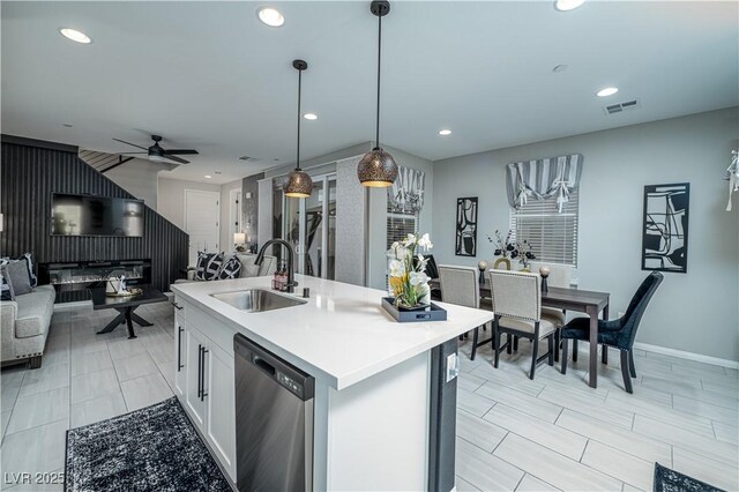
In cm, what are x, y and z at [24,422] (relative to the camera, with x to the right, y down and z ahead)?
(-230, 117, 211)

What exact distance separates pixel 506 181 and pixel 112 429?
16.6 ft

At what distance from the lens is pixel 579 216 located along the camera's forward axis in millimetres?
4082

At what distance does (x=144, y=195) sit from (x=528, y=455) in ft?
24.7

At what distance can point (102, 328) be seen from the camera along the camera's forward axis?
4.13 m

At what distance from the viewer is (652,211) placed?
140 inches

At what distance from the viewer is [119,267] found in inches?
224

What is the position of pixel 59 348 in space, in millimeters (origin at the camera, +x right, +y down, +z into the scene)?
(-3369, 1110, 3432)

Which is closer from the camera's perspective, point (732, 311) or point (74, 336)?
point (732, 311)

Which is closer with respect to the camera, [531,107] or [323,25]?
[323,25]

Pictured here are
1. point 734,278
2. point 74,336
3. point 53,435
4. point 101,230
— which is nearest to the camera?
point 53,435

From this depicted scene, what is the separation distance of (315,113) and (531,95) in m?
2.22

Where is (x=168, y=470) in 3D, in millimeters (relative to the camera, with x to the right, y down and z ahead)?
(-1105, 1231, 1731)

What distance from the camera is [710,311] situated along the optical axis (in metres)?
3.29

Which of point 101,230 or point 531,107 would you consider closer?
point 531,107

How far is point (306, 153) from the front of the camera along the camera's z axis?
17.3ft

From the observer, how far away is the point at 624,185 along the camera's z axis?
3760 mm

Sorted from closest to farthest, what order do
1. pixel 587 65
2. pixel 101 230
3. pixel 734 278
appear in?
1. pixel 587 65
2. pixel 734 278
3. pixel 101 230

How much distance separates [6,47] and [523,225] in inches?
217

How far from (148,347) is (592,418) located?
167 inches

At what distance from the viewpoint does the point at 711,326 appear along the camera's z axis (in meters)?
3.29

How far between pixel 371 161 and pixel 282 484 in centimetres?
163

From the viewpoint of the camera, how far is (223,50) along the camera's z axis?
2352 mm
